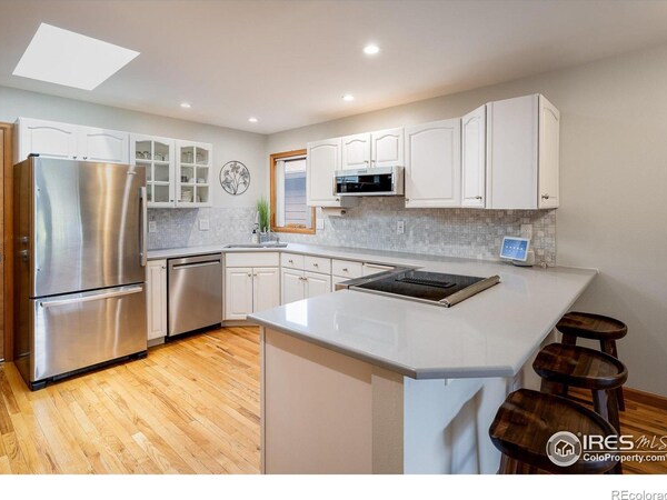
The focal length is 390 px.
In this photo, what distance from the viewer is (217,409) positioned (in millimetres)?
2617

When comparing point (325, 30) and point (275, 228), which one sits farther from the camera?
point (275, 228)

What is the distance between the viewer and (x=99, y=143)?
356cm

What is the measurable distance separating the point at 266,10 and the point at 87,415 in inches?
106

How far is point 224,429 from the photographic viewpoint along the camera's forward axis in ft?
7.81

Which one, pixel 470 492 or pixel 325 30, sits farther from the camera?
pixel 325 30

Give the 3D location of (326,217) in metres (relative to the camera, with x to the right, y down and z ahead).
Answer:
(-0.09, -0.39, 4.71)

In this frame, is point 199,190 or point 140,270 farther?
point 199,190

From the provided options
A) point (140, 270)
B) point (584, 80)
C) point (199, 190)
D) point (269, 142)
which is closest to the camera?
point (584, 80)

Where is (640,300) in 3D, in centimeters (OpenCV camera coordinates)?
(210, 35, 272)

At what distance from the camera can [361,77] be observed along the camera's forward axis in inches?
123

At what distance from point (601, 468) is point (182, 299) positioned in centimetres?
360

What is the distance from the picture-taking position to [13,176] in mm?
3356

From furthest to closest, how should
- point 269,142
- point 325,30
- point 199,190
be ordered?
point 269,142 → point 199,190 → point 325,30

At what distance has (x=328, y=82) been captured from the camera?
3.26m

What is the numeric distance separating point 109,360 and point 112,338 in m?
0.19

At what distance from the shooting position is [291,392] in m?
1.56

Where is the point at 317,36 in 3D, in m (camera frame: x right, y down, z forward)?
(-0.10, -1.32, 2.41)

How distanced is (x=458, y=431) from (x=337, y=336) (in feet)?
2.17

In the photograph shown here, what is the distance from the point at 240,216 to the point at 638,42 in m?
4.19

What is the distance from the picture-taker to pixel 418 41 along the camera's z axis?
2.48 meters

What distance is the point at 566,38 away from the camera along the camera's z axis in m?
2.45

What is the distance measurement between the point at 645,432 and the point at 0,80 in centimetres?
528
